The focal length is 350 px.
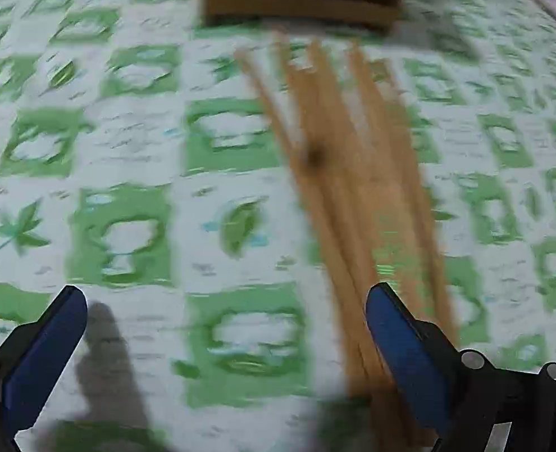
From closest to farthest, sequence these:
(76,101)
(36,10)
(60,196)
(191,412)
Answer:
1. (191,412)
2. (60,196)
3. (76,101)
4. (36,10)

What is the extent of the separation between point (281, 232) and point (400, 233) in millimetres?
54

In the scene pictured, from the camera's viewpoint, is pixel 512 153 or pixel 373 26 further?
pixel 373 26

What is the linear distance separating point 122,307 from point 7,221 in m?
0.066

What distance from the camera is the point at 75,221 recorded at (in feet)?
0.399

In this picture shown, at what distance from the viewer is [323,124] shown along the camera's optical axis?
0.165m

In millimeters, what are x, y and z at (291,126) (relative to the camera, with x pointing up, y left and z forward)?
(47, -7, 161)

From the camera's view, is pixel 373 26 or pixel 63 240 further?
pixel 373 26

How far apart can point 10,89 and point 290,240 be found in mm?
174

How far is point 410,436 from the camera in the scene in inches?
4.43

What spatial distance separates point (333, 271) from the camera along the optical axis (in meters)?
0.135

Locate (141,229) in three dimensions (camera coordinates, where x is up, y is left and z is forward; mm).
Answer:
(-2, 53, 127)

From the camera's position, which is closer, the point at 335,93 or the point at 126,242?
the point at 126,242

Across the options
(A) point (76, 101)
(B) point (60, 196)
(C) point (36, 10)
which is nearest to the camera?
(B) point (60, 196)

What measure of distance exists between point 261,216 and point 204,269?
0.105 feet

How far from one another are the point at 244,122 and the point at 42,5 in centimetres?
19.7

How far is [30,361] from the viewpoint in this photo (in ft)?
0.210

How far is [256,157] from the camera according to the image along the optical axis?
15.1cm

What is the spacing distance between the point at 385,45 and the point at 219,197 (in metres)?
0.167

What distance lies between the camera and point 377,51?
204 millimetres

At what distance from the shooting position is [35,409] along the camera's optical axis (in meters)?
0.062

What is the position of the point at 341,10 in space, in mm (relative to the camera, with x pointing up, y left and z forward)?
(140, -47, 194)

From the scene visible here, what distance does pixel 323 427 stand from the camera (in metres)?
0.110
